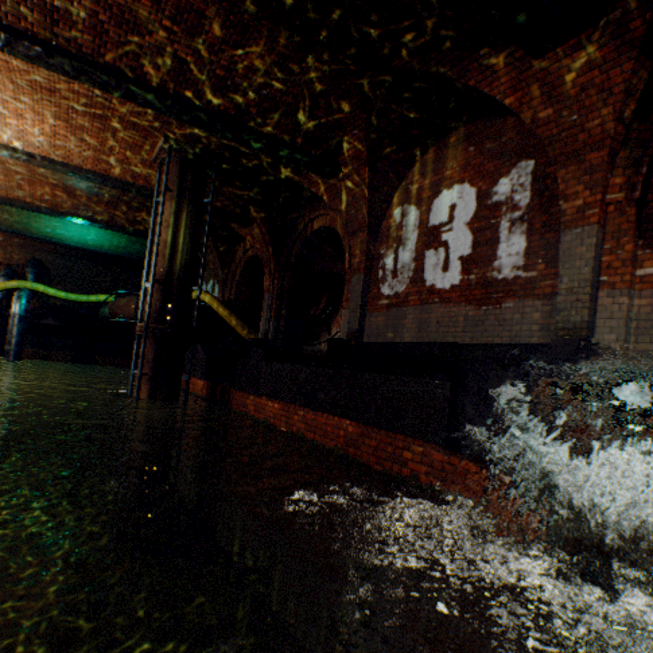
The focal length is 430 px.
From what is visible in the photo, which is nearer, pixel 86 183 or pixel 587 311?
pixel 587 311

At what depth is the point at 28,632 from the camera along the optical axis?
24.2 feet

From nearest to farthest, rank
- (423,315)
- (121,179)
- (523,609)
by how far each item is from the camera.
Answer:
(523,609), (423,315), (121,179)

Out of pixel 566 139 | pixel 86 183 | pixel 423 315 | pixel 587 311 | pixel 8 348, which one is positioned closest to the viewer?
pixel 587 311

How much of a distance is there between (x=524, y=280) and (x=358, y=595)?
509 cm

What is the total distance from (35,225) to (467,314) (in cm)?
1889

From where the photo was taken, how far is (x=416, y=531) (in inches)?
186

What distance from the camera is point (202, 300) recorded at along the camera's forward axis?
16541 mm

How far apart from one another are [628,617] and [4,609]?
10.3m

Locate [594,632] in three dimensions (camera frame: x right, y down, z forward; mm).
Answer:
(2021, 2310, 3122)

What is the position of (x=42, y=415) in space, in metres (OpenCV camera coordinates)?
(-14.18, 4.49, 21.16)

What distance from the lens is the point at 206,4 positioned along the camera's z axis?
6203 mm

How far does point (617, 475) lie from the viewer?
311cm

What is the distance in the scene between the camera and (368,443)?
224 inches

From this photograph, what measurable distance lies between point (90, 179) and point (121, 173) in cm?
93

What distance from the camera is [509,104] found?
6.44m

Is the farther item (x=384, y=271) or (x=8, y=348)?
(x=8, y=348)

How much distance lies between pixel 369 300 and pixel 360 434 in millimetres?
4586

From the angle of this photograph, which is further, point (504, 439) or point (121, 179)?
point (121, 179)

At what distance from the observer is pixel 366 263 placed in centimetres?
997

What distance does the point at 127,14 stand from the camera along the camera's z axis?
6.41 metres

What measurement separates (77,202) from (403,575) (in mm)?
15488

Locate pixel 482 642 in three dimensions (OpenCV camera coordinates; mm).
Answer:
(1457, 2956, 3846)
